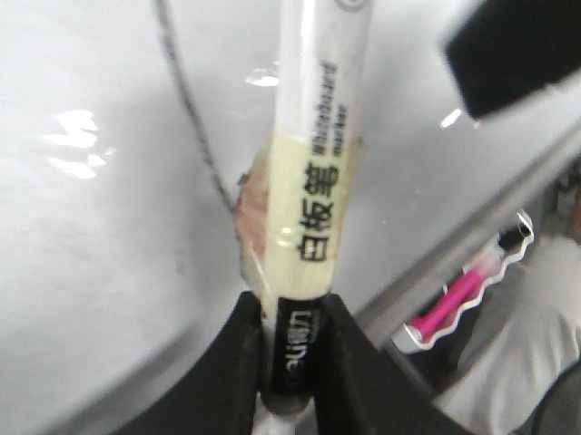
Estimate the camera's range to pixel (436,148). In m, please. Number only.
0.217
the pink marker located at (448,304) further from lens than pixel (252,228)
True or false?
True
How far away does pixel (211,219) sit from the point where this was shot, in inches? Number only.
5.9
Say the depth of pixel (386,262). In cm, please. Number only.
20.6
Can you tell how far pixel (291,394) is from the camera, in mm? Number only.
105
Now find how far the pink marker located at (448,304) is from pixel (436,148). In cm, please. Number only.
23.1
